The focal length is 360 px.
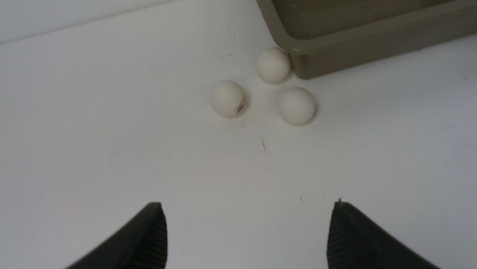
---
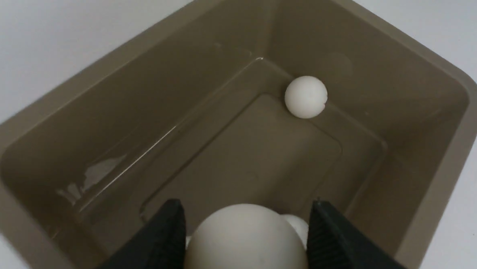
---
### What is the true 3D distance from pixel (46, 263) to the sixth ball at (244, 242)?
12.1 centimetres.

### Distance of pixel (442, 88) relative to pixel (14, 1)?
30.6 centimetres.

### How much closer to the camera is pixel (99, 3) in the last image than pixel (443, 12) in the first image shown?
13.7 centimetres.

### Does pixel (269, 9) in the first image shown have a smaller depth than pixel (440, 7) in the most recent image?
Yes.

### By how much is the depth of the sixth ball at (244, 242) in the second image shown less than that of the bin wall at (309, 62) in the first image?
27.7 centimetres.

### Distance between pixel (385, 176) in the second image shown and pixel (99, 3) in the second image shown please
26.1 centimetres.

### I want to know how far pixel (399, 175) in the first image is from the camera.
37.2 centimetres.

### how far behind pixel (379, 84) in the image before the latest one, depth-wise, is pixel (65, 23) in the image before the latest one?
9.3 centimetres.

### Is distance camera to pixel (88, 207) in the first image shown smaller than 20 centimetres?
No.

